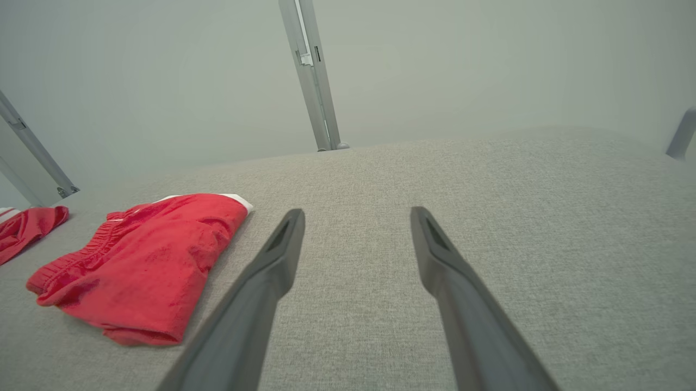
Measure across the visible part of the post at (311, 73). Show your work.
True size: about 7.6 cm
Endpoints: (298, 77), (326, 70)
Size in the image = sqrt((326 - 298)^2 + (77 - 70)^2) = 29 px
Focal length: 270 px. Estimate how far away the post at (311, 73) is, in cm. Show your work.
Distance from the camera = focal length * true size / size in the image = 270 * 7.6 / 29 = 70.8 cm
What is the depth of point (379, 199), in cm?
30.2
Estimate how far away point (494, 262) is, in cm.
21.1
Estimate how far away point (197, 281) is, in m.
0.22
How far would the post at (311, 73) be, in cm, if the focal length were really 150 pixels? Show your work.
Distance from the camera = focal length * true size / size in the image = 150 * 7.6 / 29 = 39.3 cm
